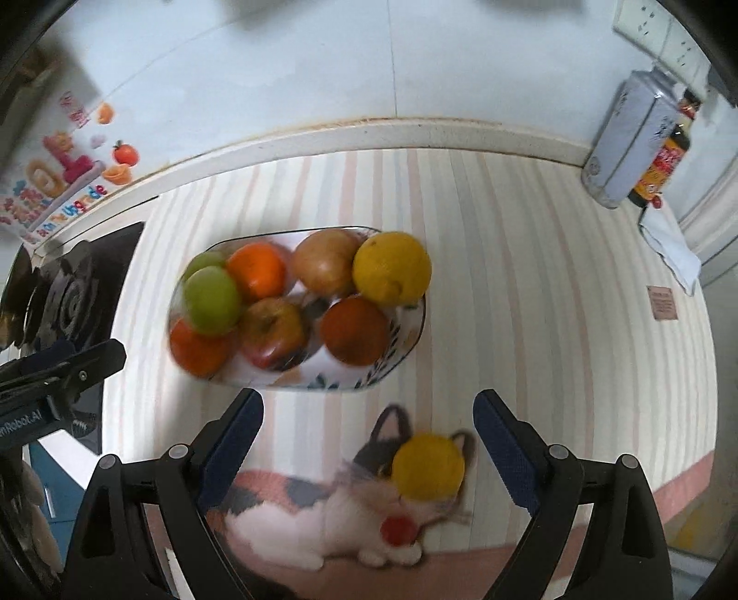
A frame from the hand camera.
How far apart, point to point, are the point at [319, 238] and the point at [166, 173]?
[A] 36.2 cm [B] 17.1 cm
A

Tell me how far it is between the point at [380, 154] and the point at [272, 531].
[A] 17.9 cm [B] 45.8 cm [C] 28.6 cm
B

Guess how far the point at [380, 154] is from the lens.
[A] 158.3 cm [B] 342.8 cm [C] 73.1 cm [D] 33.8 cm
D

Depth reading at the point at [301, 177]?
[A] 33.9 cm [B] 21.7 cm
A

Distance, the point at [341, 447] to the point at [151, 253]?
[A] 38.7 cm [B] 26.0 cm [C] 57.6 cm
A

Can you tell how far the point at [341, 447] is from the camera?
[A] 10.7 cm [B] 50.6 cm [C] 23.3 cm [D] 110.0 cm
C

